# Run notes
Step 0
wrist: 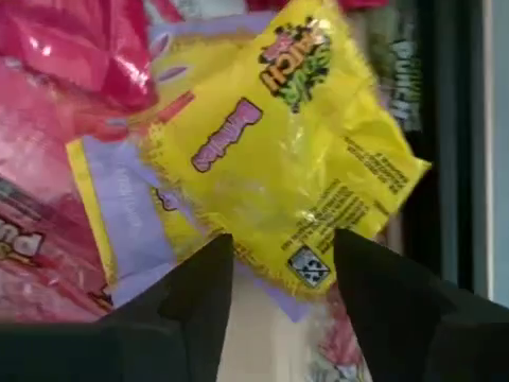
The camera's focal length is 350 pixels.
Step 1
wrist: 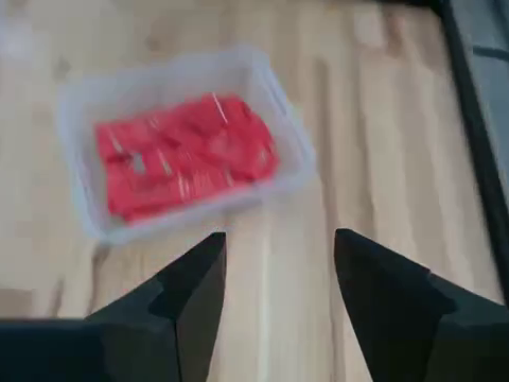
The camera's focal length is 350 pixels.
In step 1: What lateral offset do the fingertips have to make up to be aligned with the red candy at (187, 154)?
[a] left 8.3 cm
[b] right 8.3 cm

[a]

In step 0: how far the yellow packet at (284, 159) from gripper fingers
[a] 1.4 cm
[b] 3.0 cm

[b]

